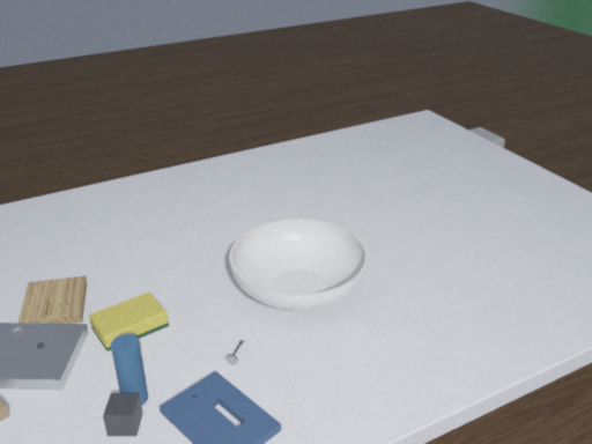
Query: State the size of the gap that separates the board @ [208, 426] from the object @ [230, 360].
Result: ~2.4cm
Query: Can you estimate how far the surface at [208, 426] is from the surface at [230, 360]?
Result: ~10.6cm
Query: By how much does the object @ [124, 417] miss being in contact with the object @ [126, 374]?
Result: ~0.7cm
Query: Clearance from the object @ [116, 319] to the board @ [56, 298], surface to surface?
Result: ~2.0cm
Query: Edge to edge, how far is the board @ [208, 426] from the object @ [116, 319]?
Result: ~11.7cm
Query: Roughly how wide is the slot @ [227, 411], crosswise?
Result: ~1.1cm
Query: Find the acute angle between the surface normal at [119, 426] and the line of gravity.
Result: ~90 deg
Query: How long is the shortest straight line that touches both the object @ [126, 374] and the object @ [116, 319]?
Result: ~7.8cm
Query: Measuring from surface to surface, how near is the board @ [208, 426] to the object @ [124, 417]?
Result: ~1.9cm
